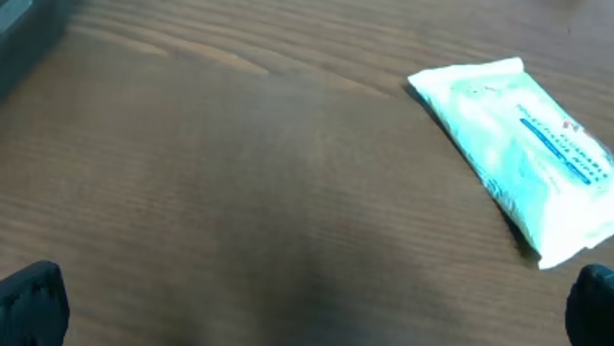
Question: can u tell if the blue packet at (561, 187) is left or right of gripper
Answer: Right.

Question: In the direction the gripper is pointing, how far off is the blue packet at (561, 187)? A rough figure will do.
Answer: 14 centimeters.

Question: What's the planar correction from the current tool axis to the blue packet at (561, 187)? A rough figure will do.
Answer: Right by 12 centimeters, then down by 7 centimeters.

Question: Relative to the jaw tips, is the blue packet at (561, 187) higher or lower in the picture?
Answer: Higher.

